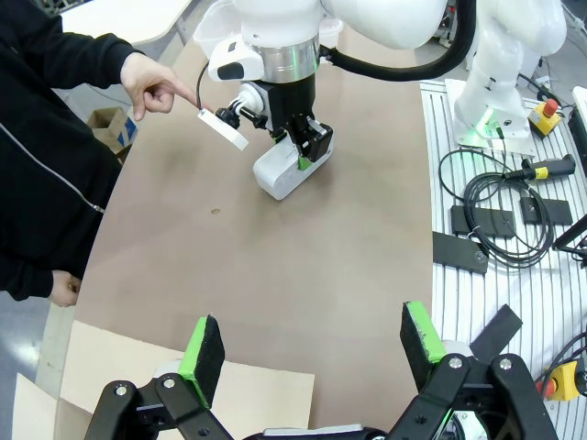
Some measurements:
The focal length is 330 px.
3D dist the spot at pixel column 21, row 246 to the spot at pixel column 348, row 251: 24.1 inches
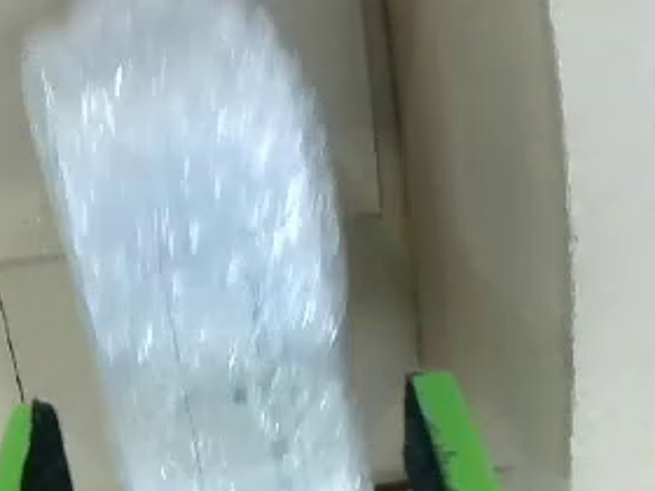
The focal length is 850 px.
3D dist the spot at pixel column 108, row 143 to the spot at pixel column 19, row 335: 4.4 inches
